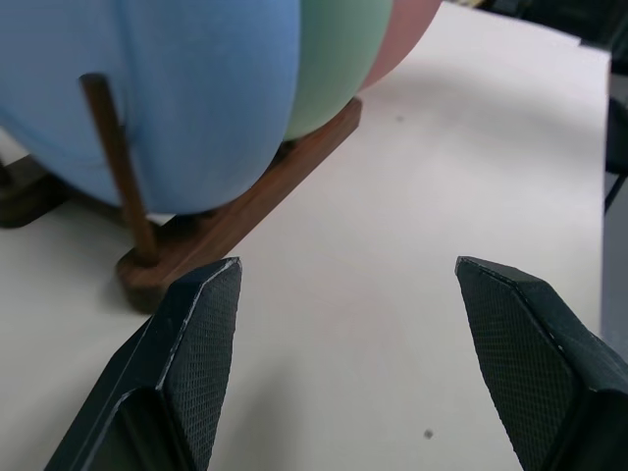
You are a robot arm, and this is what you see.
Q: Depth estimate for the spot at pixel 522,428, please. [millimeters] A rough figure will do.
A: ~71mm
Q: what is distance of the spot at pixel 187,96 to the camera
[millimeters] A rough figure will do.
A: ~112mm
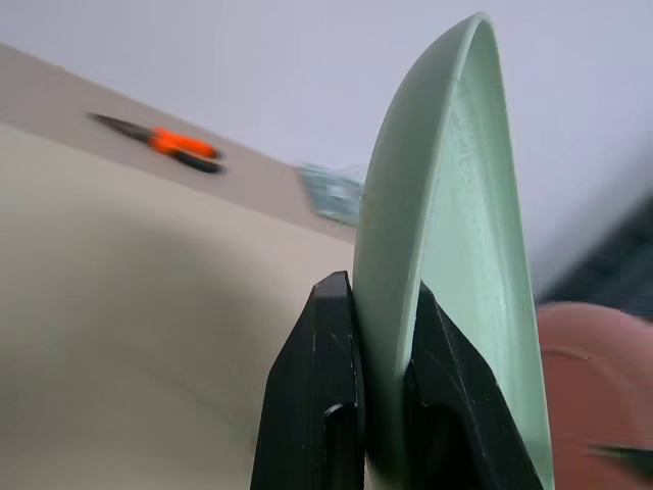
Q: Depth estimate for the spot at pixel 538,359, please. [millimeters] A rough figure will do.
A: ~227mm
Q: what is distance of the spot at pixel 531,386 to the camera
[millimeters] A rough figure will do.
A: ~221mm
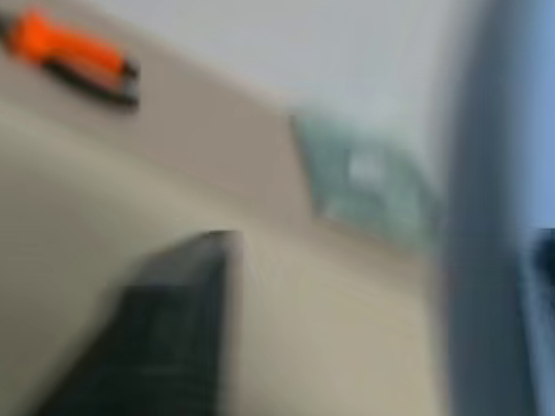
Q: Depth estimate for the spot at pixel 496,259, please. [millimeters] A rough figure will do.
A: ~105mm
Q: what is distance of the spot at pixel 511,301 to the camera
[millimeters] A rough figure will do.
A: ~103mm
